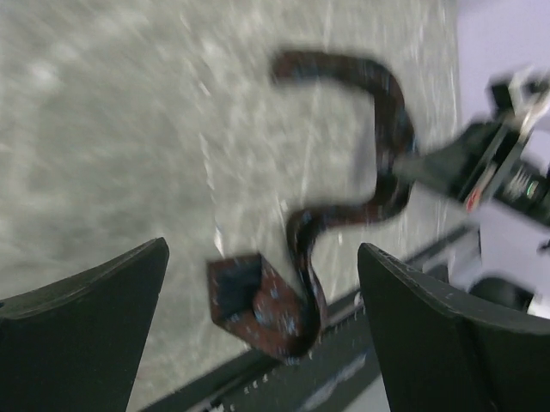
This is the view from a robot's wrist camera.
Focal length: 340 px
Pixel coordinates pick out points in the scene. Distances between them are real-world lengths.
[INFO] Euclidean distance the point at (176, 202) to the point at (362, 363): 13.8 in
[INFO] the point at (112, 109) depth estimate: 9.8 in
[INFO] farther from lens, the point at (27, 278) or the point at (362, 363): the point at (362, 363)
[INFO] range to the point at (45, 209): 8.9 in
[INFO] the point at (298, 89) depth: 14.7 in
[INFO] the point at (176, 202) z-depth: 11.2 in
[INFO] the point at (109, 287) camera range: 3.9 in
